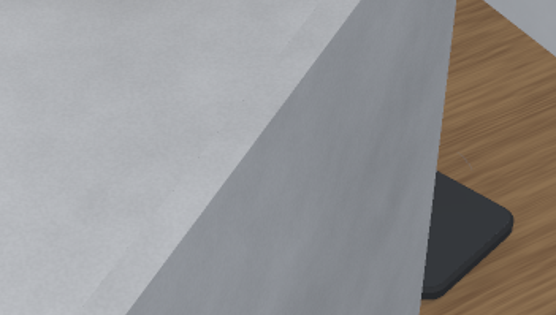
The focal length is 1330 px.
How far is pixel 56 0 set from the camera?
0.316 meters

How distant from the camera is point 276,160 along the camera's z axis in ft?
0.963

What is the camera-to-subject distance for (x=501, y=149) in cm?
69.0

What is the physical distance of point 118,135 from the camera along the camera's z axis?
0.279 meters

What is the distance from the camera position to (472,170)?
67.8 centimetres
